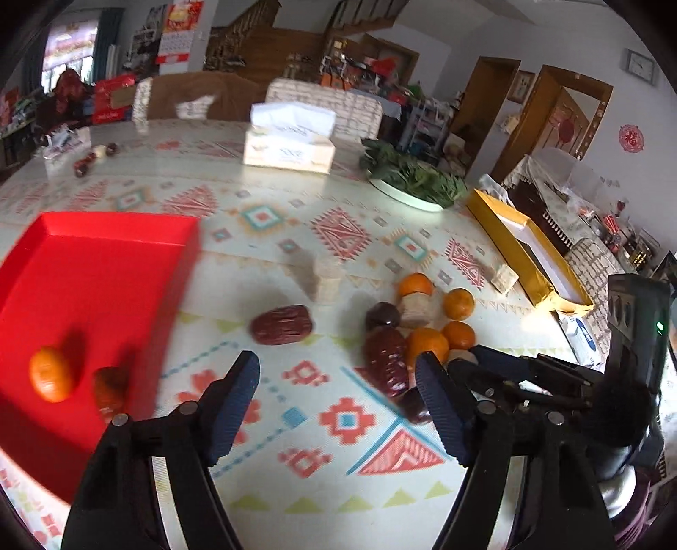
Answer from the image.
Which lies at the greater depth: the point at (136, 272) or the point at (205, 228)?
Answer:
point at (205, 228)
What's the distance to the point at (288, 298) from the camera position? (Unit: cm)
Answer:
21.2
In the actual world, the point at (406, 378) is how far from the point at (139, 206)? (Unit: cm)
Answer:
33.4
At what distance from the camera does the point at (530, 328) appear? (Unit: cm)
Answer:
28.5
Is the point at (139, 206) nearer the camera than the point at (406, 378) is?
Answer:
Nope.
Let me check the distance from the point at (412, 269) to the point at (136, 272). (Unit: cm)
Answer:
28.3
